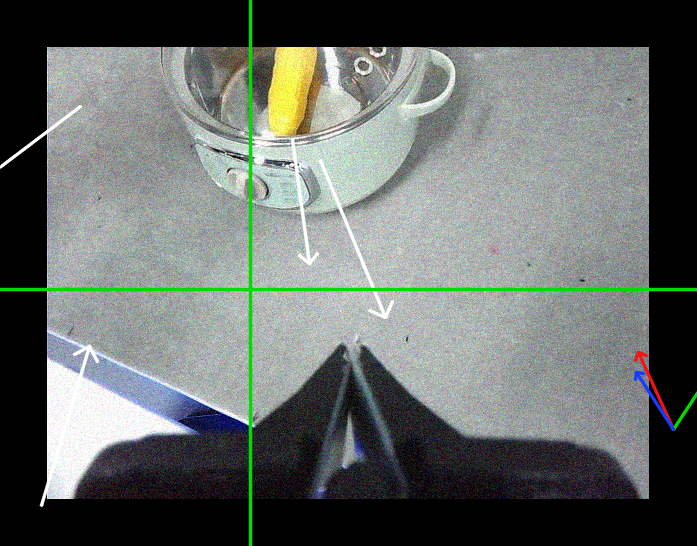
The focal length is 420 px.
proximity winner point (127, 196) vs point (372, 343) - Point (372, 343)
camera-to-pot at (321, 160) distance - 36.7 cm
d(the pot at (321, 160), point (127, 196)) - 26.9 cm
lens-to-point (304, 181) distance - 37.9 cm
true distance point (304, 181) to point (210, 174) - 10.5 cm
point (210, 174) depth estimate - 41.7 cm
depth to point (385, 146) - 39.9 cm
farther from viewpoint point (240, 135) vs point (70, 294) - Point (70, 294)
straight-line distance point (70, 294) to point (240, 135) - 27.0 cm
